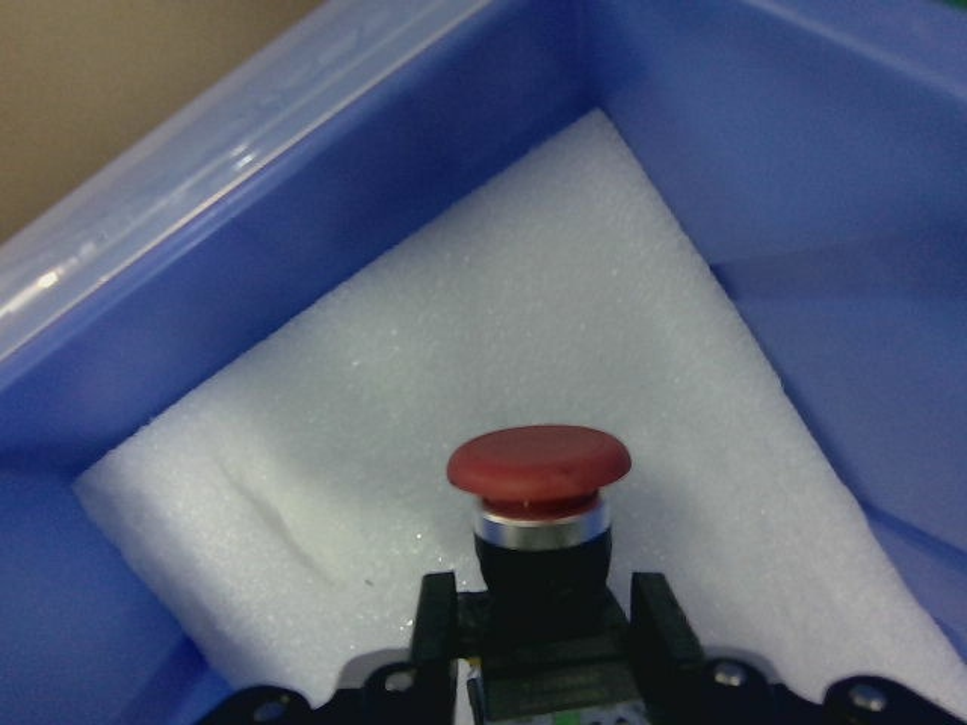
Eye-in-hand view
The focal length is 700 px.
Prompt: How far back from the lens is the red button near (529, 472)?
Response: 14.7 cm

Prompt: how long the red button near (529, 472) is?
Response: 4.1 cm

